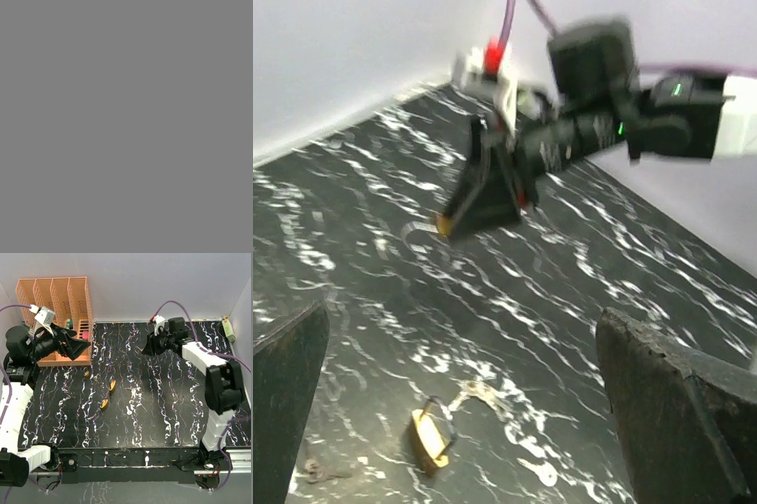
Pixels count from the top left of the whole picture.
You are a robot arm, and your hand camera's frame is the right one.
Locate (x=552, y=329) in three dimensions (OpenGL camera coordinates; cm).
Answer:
(6.2, -10.2, -61.0)

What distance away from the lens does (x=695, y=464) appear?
0.286ft

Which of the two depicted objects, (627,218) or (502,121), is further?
(627,218)

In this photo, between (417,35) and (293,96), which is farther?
(417,35)

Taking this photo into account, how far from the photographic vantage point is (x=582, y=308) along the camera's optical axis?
0.65 m

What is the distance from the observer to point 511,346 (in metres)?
0.57

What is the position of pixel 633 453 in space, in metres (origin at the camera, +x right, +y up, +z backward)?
(0.032, -0.051, -0.117)

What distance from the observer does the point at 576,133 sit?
435 mm

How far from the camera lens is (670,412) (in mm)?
97

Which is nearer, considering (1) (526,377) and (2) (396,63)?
(1) (526,377)

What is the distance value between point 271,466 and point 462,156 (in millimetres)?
706

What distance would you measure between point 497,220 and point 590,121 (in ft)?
0.42

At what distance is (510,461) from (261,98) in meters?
0.56

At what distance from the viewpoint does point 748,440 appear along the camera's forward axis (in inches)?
2.81

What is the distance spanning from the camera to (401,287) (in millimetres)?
569

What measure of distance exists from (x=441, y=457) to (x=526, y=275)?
29.6 centimetres

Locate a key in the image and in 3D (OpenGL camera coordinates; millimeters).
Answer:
[315, 471], at (-180, -207, -411)

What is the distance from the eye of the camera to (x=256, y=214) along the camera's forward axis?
563mm
